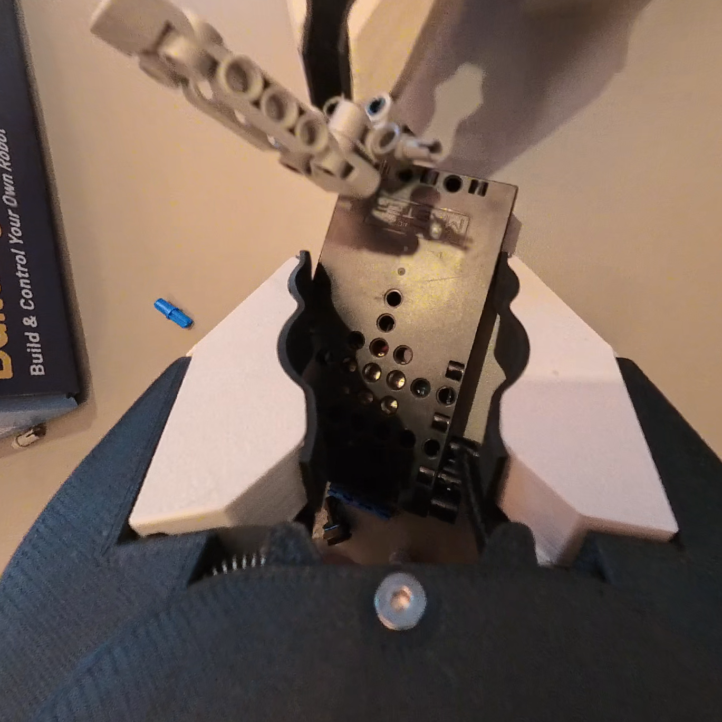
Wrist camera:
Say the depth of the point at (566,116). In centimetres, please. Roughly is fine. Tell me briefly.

Depth: 14 cm.

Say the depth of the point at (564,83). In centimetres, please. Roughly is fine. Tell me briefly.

Depth: 14 cm.

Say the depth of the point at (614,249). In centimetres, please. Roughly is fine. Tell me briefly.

Depth: 14 cm.

